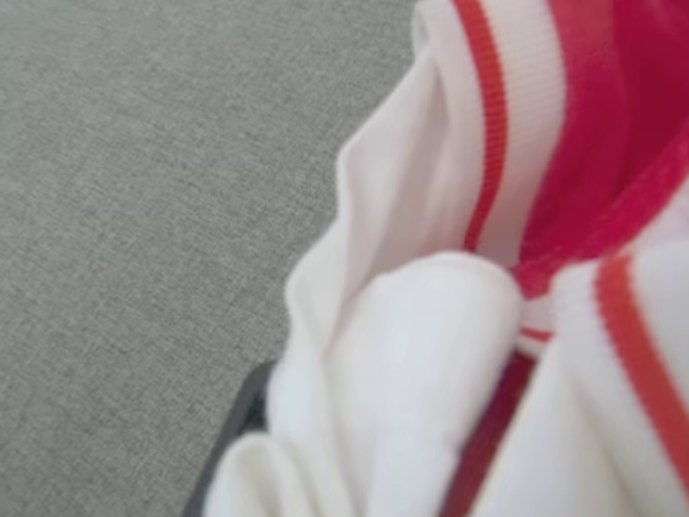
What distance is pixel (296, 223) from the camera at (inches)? 8.4 in
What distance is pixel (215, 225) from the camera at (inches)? 8.8 in
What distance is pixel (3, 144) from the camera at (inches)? 10.7 in
